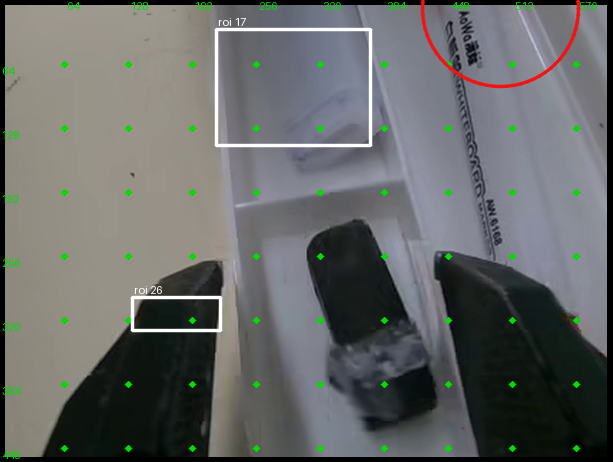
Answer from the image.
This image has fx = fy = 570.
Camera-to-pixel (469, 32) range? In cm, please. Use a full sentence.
From where the picture was taken, pixel (469, 32) is about 14.0 centimetres away.
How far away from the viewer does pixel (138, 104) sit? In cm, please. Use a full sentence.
Pixel (138, 104) appears at a camera distance of 15.4 centimetres.
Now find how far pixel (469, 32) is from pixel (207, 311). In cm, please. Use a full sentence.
A string stretched from pixel (207, 311) to pixel (469, 32) would measure 9.6 centimetres.
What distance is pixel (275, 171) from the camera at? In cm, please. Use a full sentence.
The distance from the camera to pixel (275, 171) is 13.8 centimetres.
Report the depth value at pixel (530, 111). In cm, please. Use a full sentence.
The camera is separated from pixel (530, 111) by 13.8 centimetres.
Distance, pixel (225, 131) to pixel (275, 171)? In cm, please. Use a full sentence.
The 3D distance between pixel (225, 131) and pixel (275, 171) comes to 1.7 centimetres.
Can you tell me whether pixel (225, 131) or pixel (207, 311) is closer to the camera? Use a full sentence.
Of pixel (207, 311) and pixel (225, 131), the one nearer the lens is pixel (207, 311).
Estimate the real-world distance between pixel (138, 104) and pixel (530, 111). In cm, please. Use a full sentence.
As the crow flies, pixel (138, 104) to pixel (530, 111) is 10.2 centimetres.
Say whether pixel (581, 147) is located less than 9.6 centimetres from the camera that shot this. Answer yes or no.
no
